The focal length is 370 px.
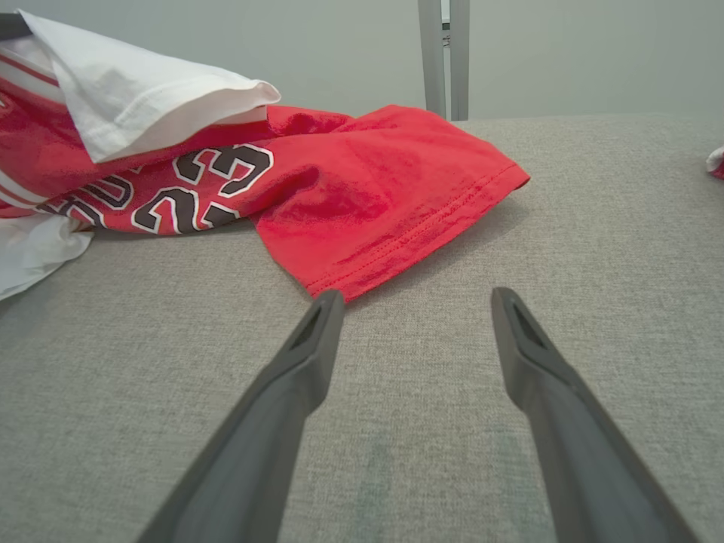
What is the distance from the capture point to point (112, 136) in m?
0.240

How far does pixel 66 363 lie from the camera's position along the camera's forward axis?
0.206 m

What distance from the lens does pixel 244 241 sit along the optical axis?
25.0cm

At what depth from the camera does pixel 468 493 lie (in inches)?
5.01

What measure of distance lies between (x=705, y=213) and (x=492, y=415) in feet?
0.624

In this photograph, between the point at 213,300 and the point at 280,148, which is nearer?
the point at 213,300

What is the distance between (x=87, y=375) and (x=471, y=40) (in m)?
0.662

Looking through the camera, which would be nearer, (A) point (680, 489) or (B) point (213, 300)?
(A) point (680, 489)

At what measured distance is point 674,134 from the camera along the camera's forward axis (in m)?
0.284

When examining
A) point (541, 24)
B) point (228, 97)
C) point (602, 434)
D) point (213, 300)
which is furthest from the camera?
point (541, 24)

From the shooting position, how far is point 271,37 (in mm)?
646

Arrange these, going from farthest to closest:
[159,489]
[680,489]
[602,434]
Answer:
[159,489], [680,489], [602,434]

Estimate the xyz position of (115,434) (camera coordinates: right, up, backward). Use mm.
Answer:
(-108, -72, -172)

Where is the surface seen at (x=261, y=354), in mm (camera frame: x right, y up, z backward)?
(-48, -40, -184)

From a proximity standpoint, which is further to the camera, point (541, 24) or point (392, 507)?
point (541, 24)

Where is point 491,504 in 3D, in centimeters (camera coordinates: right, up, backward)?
(4.5, -8.1, -12.3)

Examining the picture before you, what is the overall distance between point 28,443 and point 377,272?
179 mm

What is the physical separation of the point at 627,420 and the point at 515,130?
0.919 feet

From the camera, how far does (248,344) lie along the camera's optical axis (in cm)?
19.0

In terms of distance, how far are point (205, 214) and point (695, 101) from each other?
30.72 inches

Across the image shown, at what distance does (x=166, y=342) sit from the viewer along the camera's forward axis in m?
0.201

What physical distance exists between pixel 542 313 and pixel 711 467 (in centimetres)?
8.3

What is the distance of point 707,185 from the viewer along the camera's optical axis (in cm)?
21.9
